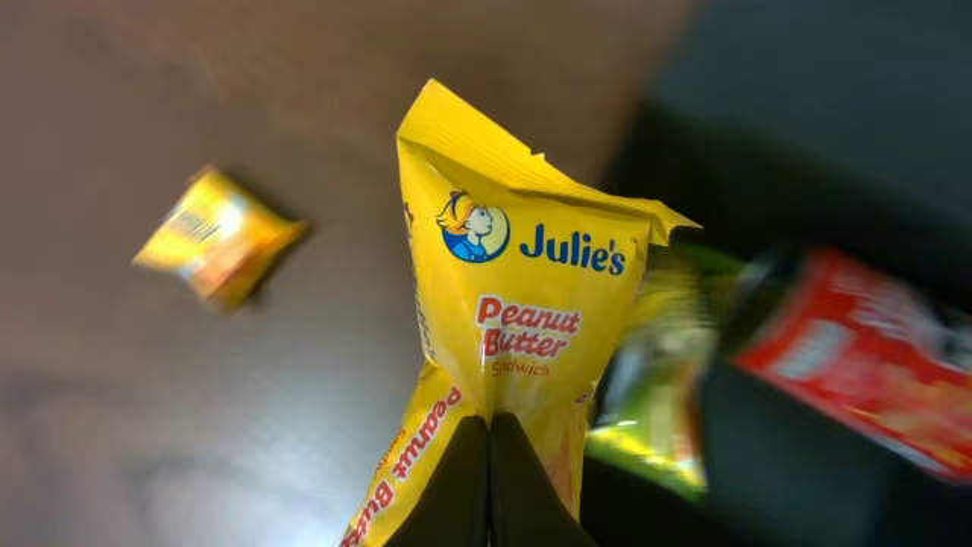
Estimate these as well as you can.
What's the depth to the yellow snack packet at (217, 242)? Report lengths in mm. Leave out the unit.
263
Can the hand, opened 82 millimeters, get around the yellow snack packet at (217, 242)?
yes
